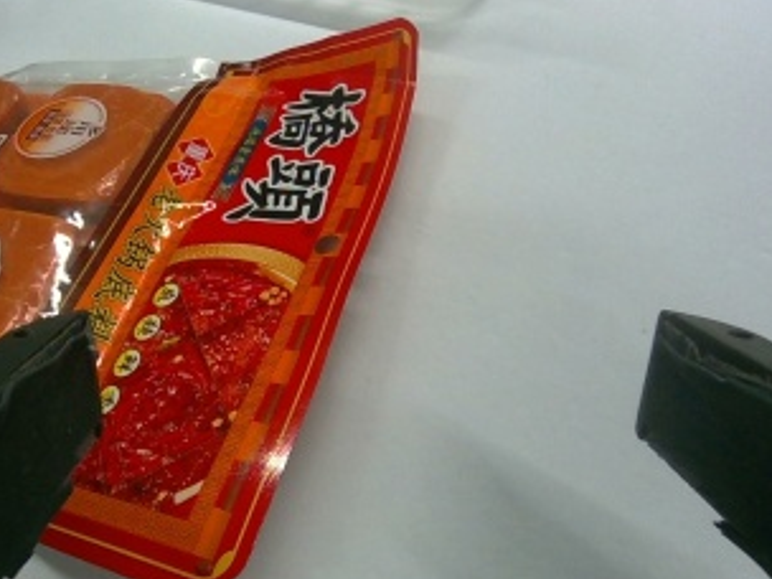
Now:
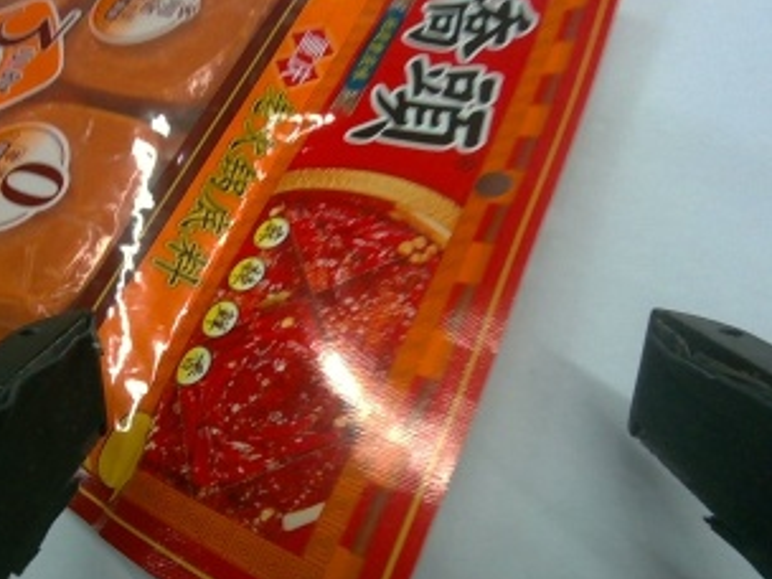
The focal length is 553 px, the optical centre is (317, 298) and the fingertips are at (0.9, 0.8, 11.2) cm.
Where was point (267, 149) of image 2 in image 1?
[162, 233]
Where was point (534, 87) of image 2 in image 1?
[357, 172]
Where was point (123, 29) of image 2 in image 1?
[42, 146]
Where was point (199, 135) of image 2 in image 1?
[107, 225]
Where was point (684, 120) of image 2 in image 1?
[469, 188]
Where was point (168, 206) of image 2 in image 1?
[83, 282]
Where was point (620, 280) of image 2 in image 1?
[430, 306]
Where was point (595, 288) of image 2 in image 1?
[411, 313]
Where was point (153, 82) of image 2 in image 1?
[68, 187]
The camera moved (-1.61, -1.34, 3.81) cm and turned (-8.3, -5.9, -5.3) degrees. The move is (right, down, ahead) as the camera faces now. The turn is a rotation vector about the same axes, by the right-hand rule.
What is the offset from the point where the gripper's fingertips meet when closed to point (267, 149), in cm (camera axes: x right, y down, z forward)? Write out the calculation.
In image 1: (162, 233)
Lens distortion: small
Corrected for the turn = (162, 233) rotated by (8.3, 5.9, 5.3) degrees = (229, 141)
Disparity in x = 229 − 267 = -38 px
Pixels from centre = 229 − 317 = -88 px
Depth = (focal length × move right − pixels from centre × move ahead) / disparity = (553 × (-1.61) − (-88) × 3.81) / (-38) = (-890.33 − (-335.28)) / (-38) = -555.05 / (-38) = 14.6 cm
Right of the camera = (x − centre x) × depth / focal length = (267 − 317) × 14.6 / 553 = -1.3 cm
Down from the camera = (y − centre y) × depth / focal length = (149 − 298) × 14.6 / 553 = -3.9 cm
From the fingertips = (right, down, depth) − fingertips = (-1.3, -3.9, 14.6) − (0.9, 0.8, 11.2) = (-2.2, -4.7, 3.4) cm
If I closed now, would that point be between the fingertips? no
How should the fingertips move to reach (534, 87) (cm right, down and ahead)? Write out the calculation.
In image 1: (357, 172)
Lens distortion: small
Corrected for the turn = (357, 172) rotated by (8.3, 5.9, 5.3) degrees = (434, 89)
Disparity in x = 434 − 534 = -100 px
Pixels from centre = 434 − 317 = 117 px
Depth = (focal length × move right − pixels from centre × move ahead) / disparity = (553 × (-1.61) − 117 × 3.81) / (-100) = (-890.33 − 445.77) / (-100) = -1336.1 / (-100) = 13.4 cm
Right of the camera = (x − centre x) × depth / focal length = (534 − 317) × 13.4 / 553 = 5.3 cm
Down from the camera = (y − centre y) × depth / focal length = (87 − 298) × 13.4 / 553 = -5.1 cm
From the fingertips = (right, down, depth) − fingertips = (5.3, -5.1, 13.4) − (0.9, 0.8, 11.2) = (4.4, -5.9, 2.2) cm
If I closed now, would that point be between the fingertips? no
